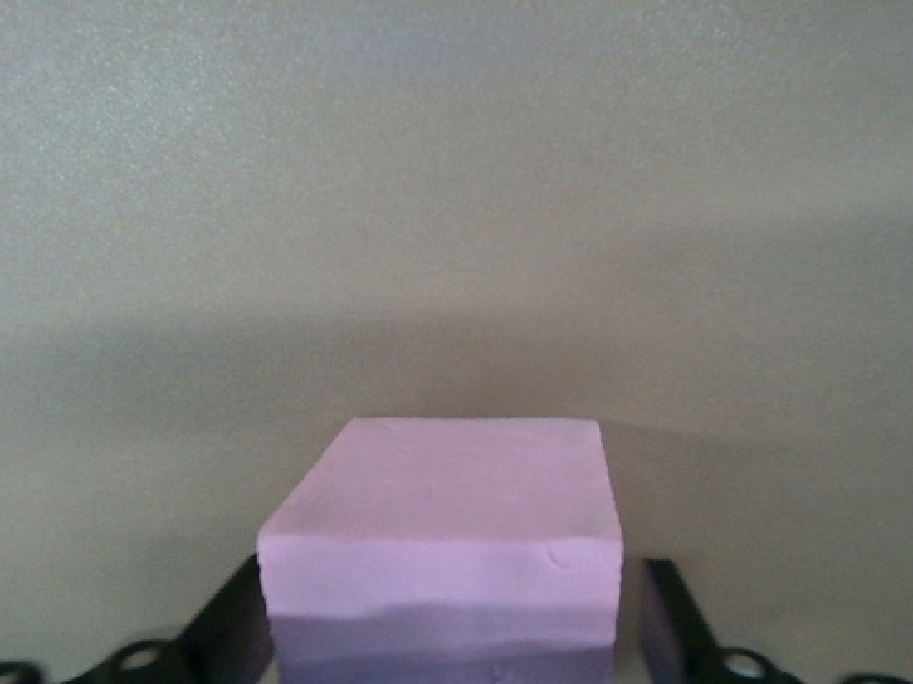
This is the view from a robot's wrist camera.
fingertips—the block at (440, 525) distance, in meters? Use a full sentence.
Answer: The block at (440, 525) sits 0.061m from the gripper's fingertips.
